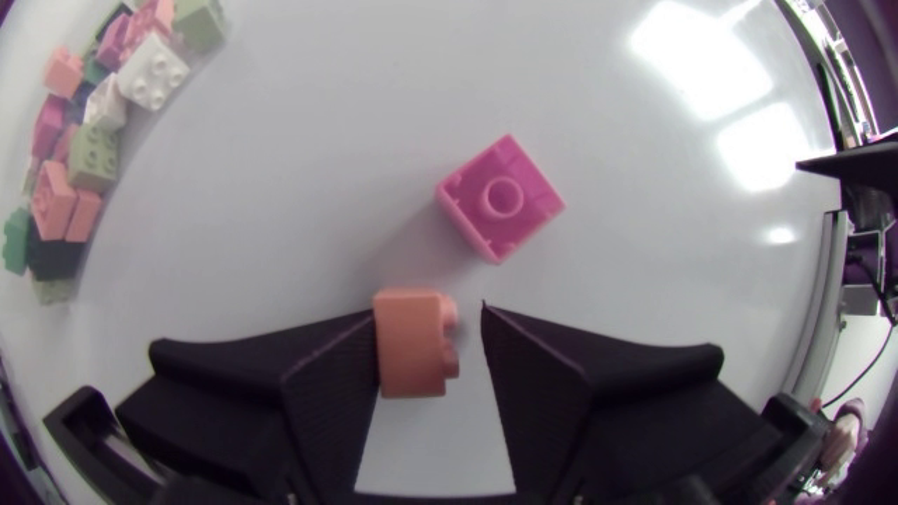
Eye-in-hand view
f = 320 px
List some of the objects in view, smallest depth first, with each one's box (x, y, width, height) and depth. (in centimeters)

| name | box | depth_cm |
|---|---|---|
| pink toy brick | [373, 289, 86, 109] | 8.5 |
| pink toy brick | [435, 135, 130, 129] | 10.2 |

